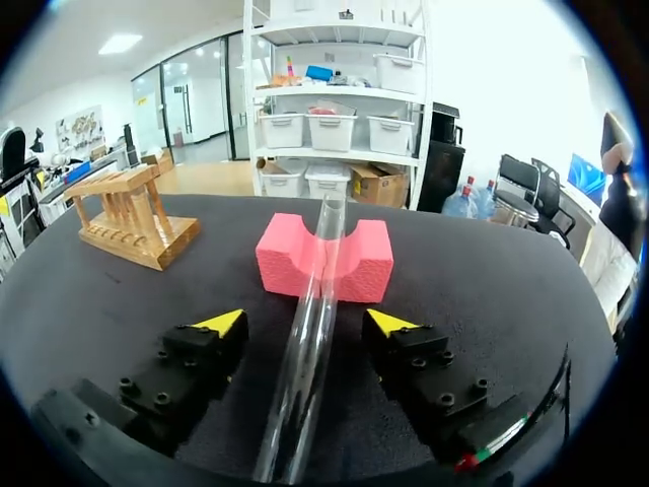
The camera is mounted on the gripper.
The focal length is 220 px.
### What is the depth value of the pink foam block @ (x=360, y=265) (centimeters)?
approximately 12 cm

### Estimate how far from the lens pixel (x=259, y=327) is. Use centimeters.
approximately 12 cm

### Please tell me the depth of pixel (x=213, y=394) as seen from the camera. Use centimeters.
approximately 6 cm

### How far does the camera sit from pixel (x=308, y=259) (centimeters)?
approximately 14 cm

